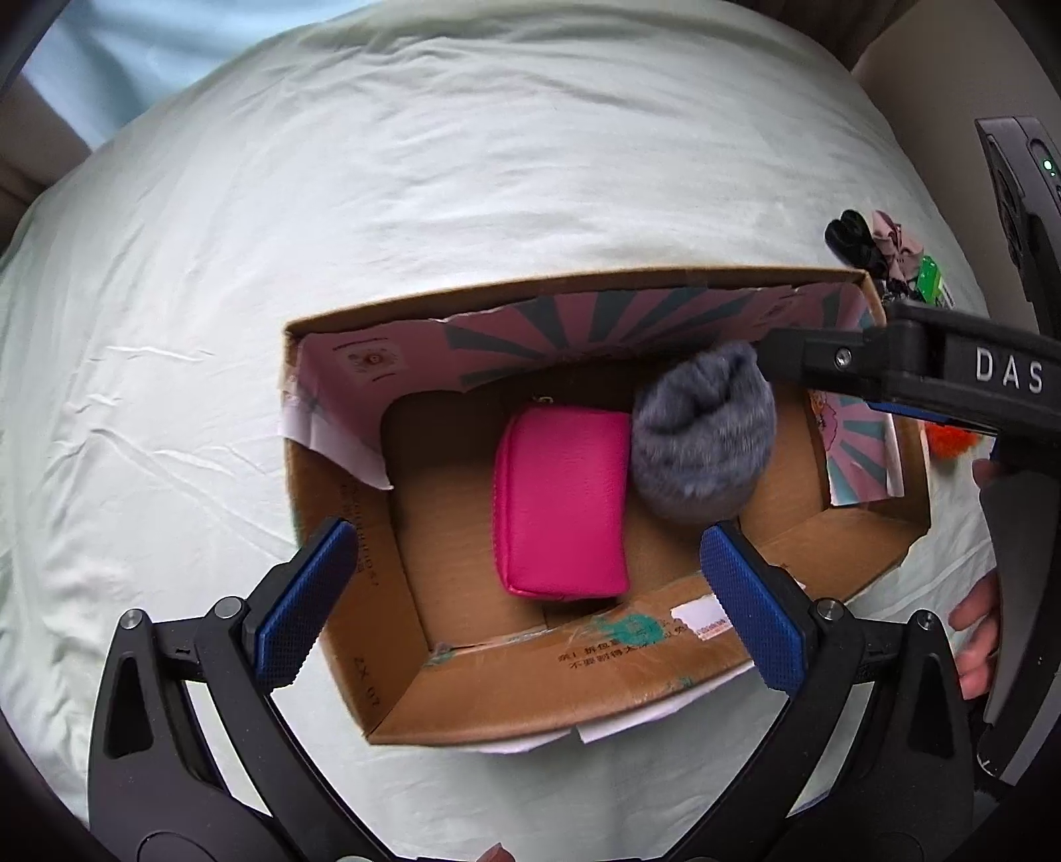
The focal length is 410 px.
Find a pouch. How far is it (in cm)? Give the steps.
Location: (562, 501)
Opposite edges: (559, 601), (561, 406)
Apparent span = √((561 - 559)² + (601 - 406)²) = 195 px
Physical span ≈ 9.1 cm
Distance from the camera = focal length × physical span / apparent span = 410 × 9.1 / 195 = 19.1 cm
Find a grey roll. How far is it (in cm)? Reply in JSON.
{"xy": [703, 442], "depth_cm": 16.9}
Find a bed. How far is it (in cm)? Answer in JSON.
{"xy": [398, 199], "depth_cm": 24.6}
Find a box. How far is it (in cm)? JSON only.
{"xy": [371, 664], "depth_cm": 12.9}
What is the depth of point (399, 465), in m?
0.206
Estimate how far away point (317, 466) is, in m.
0.140
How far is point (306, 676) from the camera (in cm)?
18.0
